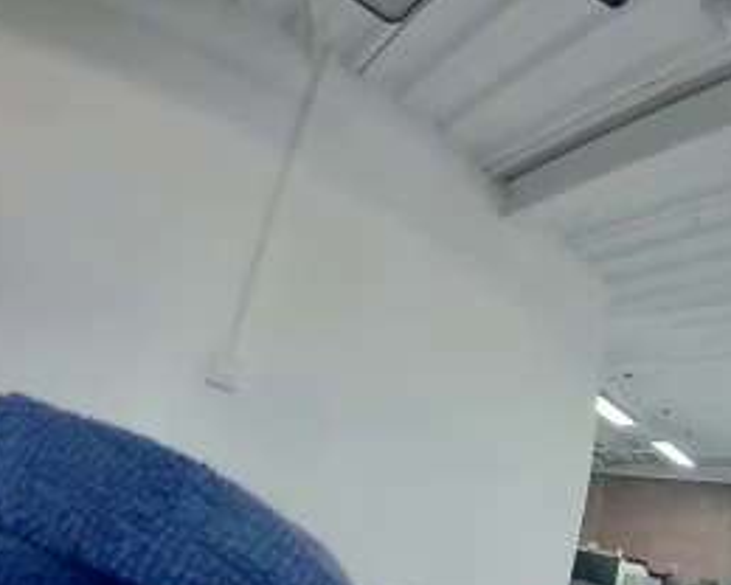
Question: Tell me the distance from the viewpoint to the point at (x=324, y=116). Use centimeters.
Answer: 146.3

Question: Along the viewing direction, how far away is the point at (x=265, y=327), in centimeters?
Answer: 114.2

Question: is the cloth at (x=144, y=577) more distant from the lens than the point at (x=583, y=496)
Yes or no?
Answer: No.

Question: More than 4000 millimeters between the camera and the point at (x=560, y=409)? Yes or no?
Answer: No.

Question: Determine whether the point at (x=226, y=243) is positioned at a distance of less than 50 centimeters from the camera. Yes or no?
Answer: No.

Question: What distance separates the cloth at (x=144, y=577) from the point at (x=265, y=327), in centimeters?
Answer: 111.7

